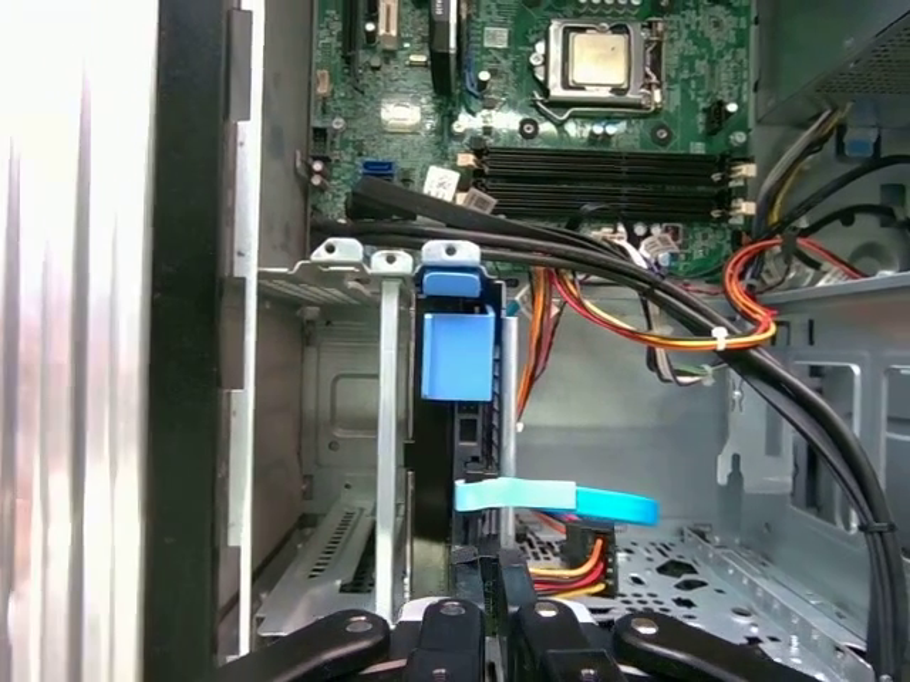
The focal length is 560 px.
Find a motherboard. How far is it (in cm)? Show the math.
Pixel: (526, 110)
Edges: (313, 138), (748, 138)
Size in pixels = 748 - 313 = 435 px
True size ~ 24.3 cm
Depth = focal length * true size / size in pixels = 560 * 24.3 / 435 = 31.3 cm
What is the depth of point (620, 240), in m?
0.29
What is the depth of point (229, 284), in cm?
15.7
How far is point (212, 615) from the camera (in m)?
0.15
